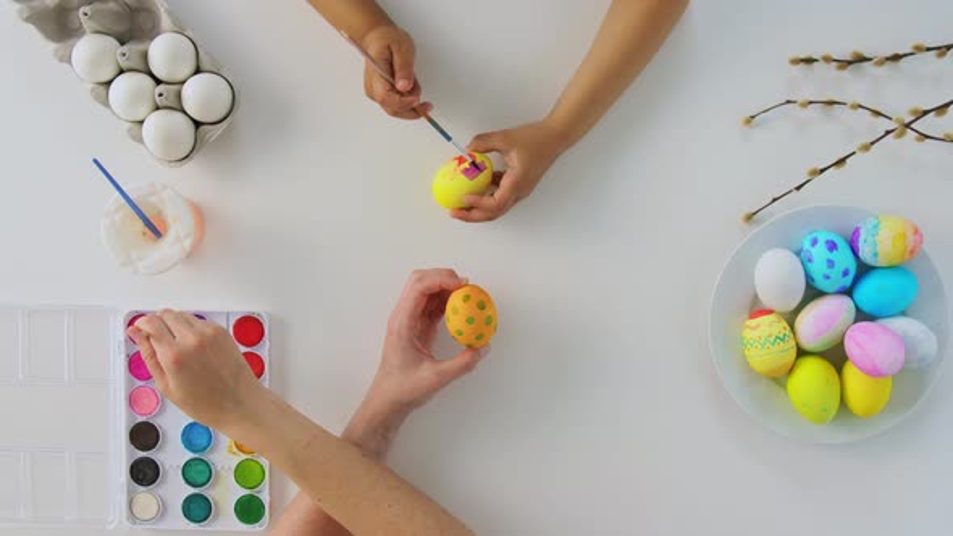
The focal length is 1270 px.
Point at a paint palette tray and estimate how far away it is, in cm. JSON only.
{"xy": [191, 449], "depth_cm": 108.5}
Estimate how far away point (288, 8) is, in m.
1.070
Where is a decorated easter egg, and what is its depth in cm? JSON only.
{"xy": [769, 344], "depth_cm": 103.7}
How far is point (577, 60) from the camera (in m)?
1.077
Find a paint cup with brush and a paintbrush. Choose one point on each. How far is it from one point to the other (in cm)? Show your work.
Paint cup with brush: pixel (149, 226), depth ≈ 105.9 cm
Paintbrush: pixel (417, 107), depth ≈ 104.4 cm
Gap across the image ≈ 24.5 cm
Depth gap = 105.9 - 104.4 = 1.5 cm
Distance = √(gap across the image² + depth gap²) = √(24.5² + 1.5²) = 24.5 cm
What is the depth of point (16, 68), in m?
1.074
